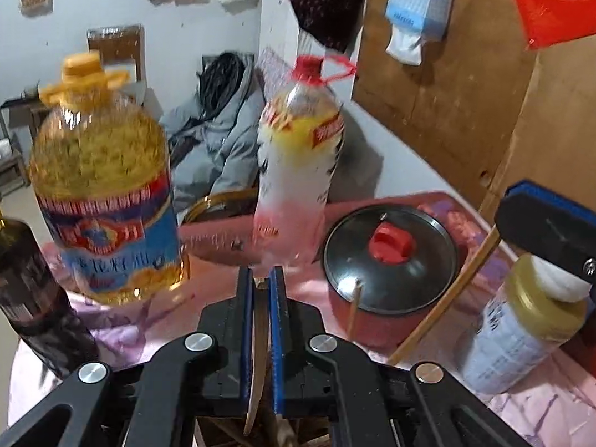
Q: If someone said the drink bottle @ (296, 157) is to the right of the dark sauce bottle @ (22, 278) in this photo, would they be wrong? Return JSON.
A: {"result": "no"}
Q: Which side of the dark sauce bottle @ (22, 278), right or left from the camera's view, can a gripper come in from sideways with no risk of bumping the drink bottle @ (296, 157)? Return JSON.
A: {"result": "left"}
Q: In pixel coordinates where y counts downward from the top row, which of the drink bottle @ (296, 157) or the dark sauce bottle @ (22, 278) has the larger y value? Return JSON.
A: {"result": "the dark sauce bottle"}
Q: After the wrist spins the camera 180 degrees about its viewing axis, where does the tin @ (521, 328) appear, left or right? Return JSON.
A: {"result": "left"}
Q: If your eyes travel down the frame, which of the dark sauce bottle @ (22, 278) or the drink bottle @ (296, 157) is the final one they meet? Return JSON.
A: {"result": "the dark sauce bottle"}
